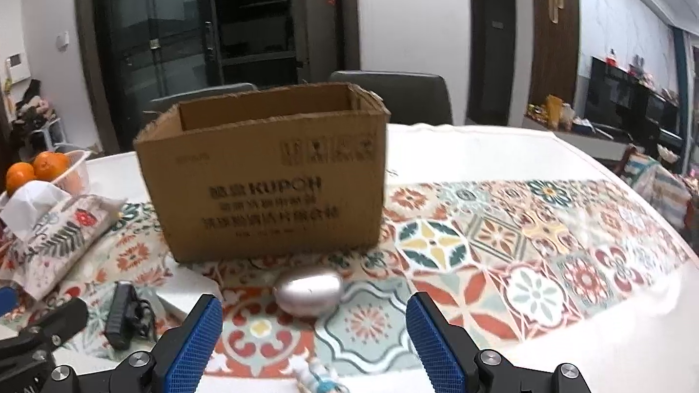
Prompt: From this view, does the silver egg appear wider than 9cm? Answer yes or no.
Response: No.

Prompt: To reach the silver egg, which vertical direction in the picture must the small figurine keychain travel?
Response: Up.

